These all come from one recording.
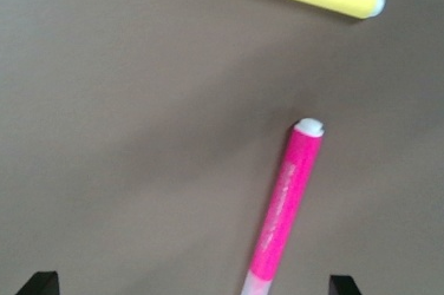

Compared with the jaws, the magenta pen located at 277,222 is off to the right.
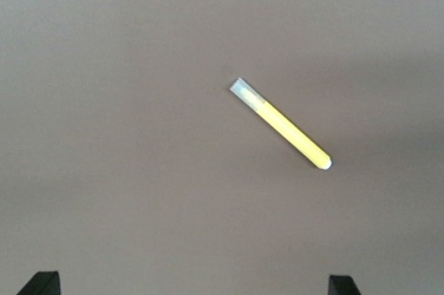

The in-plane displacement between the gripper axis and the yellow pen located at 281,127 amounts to 6.7 centimeters to the right and 1.8 centimeters up.
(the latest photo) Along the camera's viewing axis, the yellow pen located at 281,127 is 46.1 centimeters out.
